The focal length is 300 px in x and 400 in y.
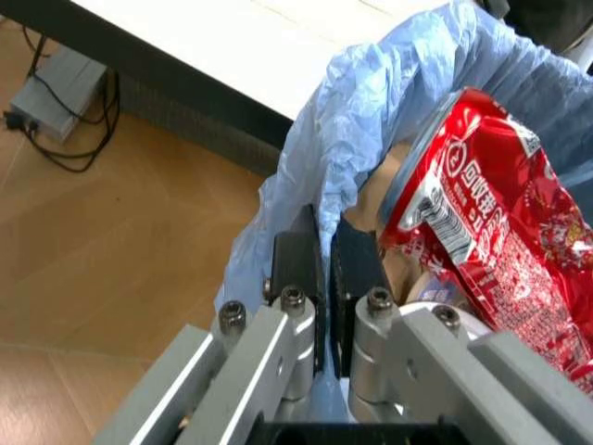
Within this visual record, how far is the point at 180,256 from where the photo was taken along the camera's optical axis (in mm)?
928

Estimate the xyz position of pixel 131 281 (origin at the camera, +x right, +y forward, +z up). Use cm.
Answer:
(-45.5, 83.5, -11.9)

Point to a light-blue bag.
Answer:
[389, 102]

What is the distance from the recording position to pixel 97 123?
0.943m

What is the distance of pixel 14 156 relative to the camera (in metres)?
0.801

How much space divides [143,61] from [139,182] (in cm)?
83.4

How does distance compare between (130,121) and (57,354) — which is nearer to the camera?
(57,354)

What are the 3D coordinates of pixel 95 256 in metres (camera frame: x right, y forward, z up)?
(-0.540, 0.813, -0.065)

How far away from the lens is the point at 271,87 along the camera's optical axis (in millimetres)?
222

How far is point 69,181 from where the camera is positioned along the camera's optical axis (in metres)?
0.846

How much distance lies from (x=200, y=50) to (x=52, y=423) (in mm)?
774

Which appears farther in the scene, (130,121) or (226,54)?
(130,121)

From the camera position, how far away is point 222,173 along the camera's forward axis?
43.99 inches

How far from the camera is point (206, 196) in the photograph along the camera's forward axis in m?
1.049

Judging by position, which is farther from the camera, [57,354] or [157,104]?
[157,104]

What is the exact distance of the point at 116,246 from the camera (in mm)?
847

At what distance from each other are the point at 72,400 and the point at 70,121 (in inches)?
22.74

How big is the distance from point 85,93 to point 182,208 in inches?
15.03
